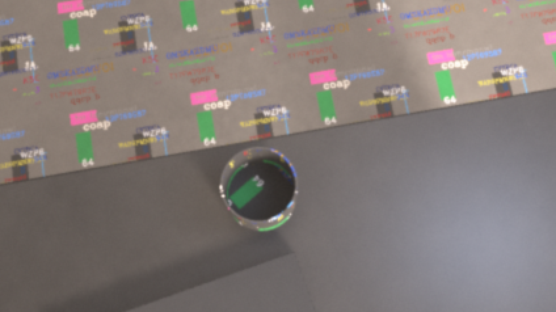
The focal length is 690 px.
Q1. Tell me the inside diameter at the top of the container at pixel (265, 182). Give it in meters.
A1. 0.054

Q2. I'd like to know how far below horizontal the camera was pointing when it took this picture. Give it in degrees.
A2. 78

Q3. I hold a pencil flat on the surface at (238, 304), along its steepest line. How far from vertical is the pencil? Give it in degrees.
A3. 90

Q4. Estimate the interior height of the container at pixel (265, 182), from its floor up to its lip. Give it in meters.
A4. 0.048

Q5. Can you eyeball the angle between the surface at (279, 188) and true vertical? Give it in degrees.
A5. 90

